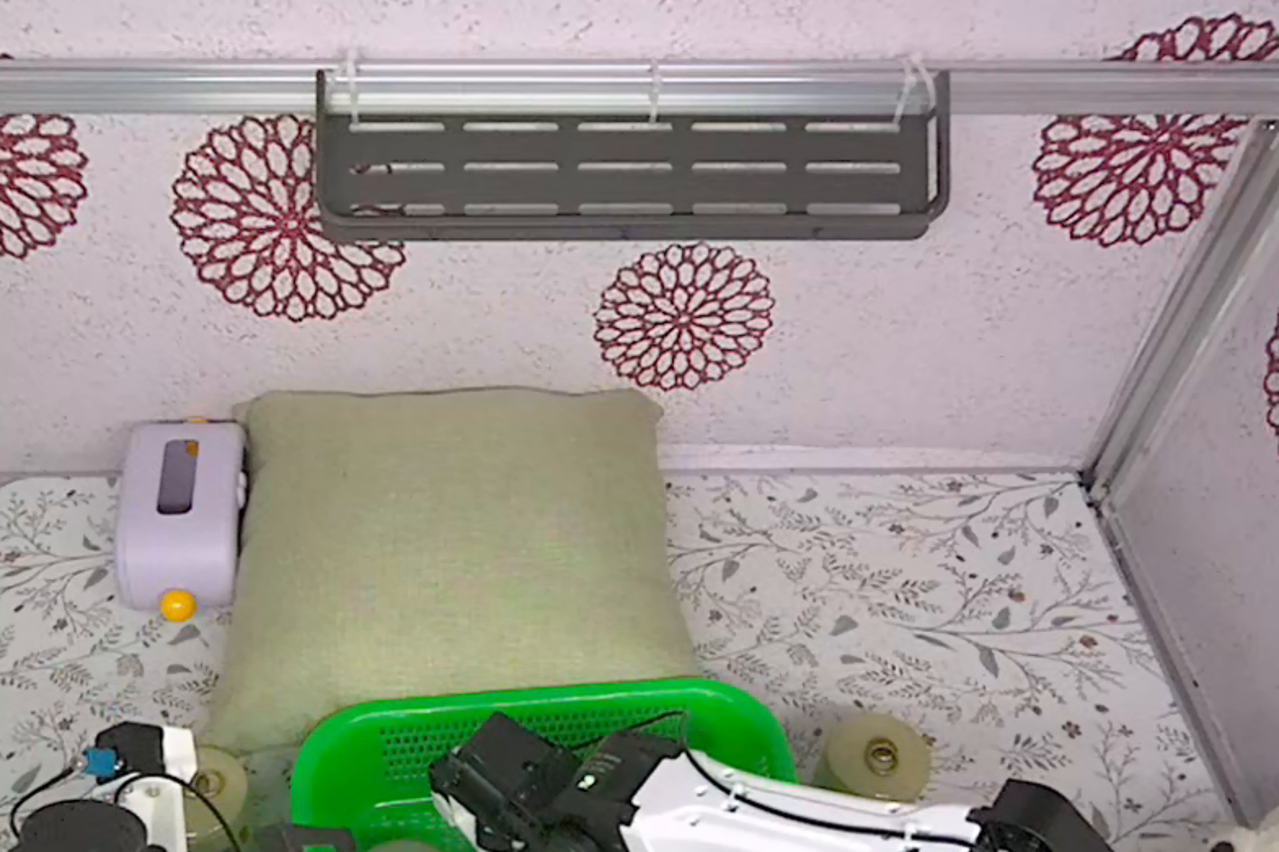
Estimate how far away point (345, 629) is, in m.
0.96
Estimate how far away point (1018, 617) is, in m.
1.14
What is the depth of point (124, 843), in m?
0.56
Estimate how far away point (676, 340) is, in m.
1.18
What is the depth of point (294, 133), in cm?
100.1
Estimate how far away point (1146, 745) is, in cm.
104.4
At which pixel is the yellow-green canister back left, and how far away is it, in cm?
(221, 785), 90.6 cm
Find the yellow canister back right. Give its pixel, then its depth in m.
(876, 754), 0.922 m
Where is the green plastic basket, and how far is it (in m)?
(359, 763), 0.938 m
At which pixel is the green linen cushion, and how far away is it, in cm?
(455, 537), 103.9 cm
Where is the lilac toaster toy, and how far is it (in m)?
(183, 487), 1.098 m
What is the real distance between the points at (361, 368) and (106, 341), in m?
0.24
